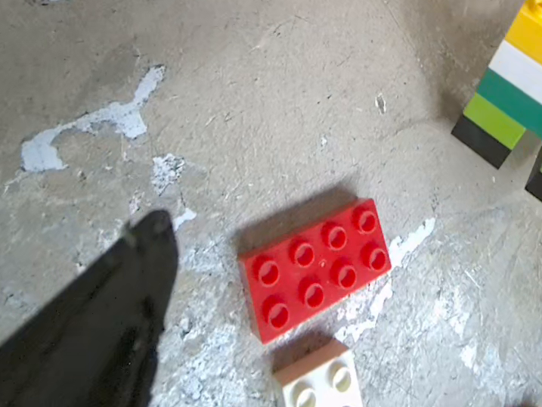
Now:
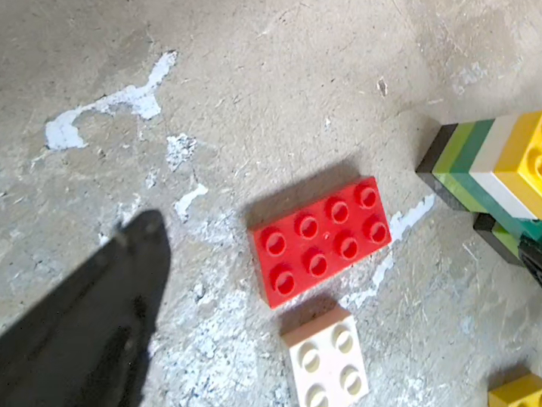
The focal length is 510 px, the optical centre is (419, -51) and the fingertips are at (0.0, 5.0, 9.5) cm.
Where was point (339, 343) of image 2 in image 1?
[336, 380]
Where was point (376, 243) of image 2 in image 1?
[374, 271]
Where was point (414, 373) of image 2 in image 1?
out of view
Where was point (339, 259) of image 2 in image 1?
[336, 288]
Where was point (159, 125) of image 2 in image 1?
[144, 144]
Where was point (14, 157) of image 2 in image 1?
out of view
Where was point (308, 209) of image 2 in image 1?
[303, 234]
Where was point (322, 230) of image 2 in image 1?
[318, 257]
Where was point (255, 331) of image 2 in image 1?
[245, 369]
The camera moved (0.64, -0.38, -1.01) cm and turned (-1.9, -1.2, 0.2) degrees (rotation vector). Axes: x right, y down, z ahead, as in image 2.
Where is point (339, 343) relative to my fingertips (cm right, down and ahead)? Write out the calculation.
Same point in image 1: (336, 380)
Lens distortion: small
Without the rotation = (336, 380) rotated by (1.9, 1.2, -0.2) degrees = (350, 351)
Disparity in x = 350 − 339 = 11 px
Pixels from centre = 350 − 419 = -69 px
Depth = (focal length × move right − pixels from centre × move ahead) / disparity = (510 × 0.64 − (-69) × (-1.01)) / 11 = (326.4 − 69.69) / 11 = 256.71 / 11 = 23.3 cm
Right of the camera ≈ -3.7 cm
Down from the camera ≈ 16.8 cm
Offset = (right, down, depth) − fingertips = (-3.7, 16.8, 23.3) − (0.0, 5.0, 9.5) = (-3.7, 11.8, 13.8) cm
Would closing now pinch that exact spot? no
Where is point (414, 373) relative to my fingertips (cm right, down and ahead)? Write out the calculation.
Same point in image 1: out of view, so can't triangulate
Depth ≈ 26.4 cm
Right of the camera ≈ -0.3 cm
Down from the camera ≈ 20.6 cm
Offset = (right, down, depth) − fingertips = (-0.3, 20.6, 26.4) − (0.0, 5.0, 9.5) = (-0.3, 15.6, 16.9) cm
Would closing now pinch that exact spot? no
